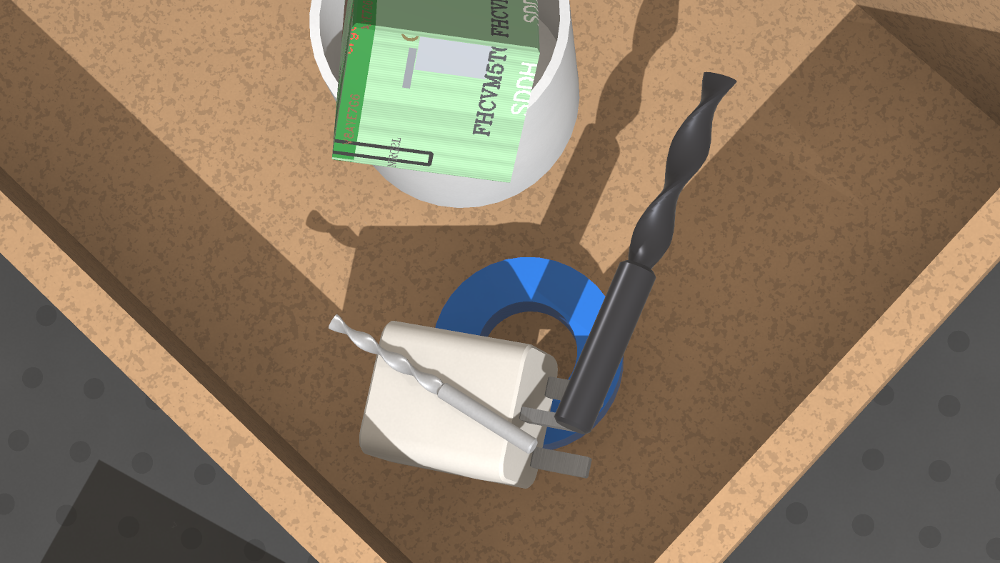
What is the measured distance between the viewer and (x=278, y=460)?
55.4 centimetres

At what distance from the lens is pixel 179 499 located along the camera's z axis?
26.60 inches

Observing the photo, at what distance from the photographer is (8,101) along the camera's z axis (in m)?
0.70

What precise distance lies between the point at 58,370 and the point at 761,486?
26.0 centimetres

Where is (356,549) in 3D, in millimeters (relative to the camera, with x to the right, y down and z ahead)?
(-38, 71, 548)

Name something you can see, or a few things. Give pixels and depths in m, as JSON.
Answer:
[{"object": "plug", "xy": [447, 431], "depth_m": 0.612}]

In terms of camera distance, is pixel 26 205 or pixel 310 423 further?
pixel 310 423

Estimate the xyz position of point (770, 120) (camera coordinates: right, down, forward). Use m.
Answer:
(0.090, -0.053, 0.682)

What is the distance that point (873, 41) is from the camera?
2.246 ft

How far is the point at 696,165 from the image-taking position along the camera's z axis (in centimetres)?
61.2

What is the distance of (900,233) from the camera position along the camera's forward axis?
67.2 centimetres

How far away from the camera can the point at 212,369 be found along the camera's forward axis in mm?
680

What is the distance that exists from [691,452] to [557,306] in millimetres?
65

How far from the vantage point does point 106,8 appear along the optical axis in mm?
706

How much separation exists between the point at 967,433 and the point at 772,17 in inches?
5.97

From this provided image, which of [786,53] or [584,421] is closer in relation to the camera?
[584,421]

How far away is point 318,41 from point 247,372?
126mm
